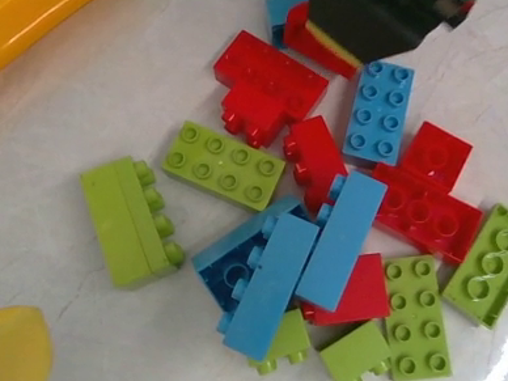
Suppose the blue lego @ column 356, row 195 is dragged straight away from the long blue brick @ column 220, row 265. Which way does it move in the camera's view, right or left?
[1] left
[2] right
Answer: [2] right
Turning the photo upside down by flipping it top to bottom, on which side would the blue lego @ column 356, row 195 appear, right or left?
[1] left
[2] right
Answer: [2] right
